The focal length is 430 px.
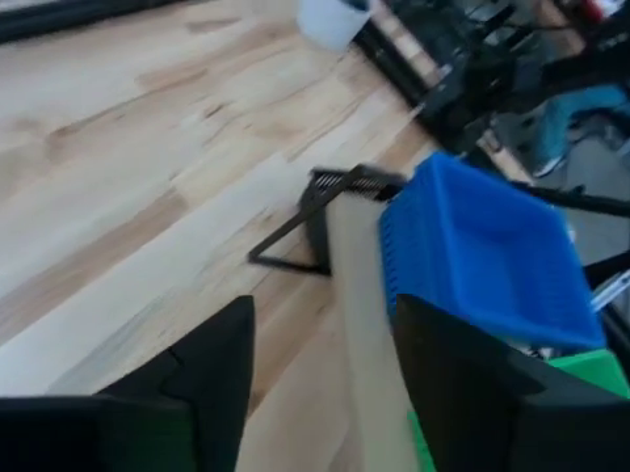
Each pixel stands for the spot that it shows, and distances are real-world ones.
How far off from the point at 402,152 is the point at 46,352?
550 mm

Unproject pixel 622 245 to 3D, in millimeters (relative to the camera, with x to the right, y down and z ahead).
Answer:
(2056, 67, 2981)

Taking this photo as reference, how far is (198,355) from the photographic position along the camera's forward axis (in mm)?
70

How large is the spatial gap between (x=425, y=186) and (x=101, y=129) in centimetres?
30.7

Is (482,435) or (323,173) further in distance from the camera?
(323,173)

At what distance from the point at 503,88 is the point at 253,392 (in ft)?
1.880

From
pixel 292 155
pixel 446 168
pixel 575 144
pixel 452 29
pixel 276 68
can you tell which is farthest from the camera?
pixel 575 144

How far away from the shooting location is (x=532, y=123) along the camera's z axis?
125.81 inches

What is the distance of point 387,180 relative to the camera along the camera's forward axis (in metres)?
0.316

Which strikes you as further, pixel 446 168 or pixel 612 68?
pixel 612 68

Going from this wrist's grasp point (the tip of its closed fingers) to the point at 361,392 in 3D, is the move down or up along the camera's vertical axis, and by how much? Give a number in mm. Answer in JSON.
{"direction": "down", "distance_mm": 77}

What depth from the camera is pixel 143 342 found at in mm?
339

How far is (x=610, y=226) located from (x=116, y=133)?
3.420m

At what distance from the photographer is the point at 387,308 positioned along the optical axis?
0.306 m

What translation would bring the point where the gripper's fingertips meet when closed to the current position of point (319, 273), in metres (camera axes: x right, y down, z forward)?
(0.002, 0.022, 0.368)

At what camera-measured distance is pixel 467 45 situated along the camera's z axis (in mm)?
2684

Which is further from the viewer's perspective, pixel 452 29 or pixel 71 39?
pixel 452 29

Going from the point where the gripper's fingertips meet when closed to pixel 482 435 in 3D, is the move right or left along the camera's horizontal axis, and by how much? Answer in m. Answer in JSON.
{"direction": "right", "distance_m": 0.024}

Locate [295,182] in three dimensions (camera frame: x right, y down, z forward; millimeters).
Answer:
(-24, -64, 517)

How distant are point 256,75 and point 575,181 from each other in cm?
320.1

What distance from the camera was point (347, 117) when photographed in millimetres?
633

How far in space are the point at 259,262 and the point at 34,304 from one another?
205 millimetres

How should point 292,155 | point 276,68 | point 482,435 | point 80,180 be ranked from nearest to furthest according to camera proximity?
1. point 482,435
2. point 80,180
3. point 292,155
4. point 276,68

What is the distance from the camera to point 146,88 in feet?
1.458

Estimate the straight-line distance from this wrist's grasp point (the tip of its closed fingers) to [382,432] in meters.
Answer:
0.186

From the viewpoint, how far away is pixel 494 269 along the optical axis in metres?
0.373

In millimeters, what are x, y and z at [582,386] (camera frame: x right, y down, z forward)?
(39, 22, 65)
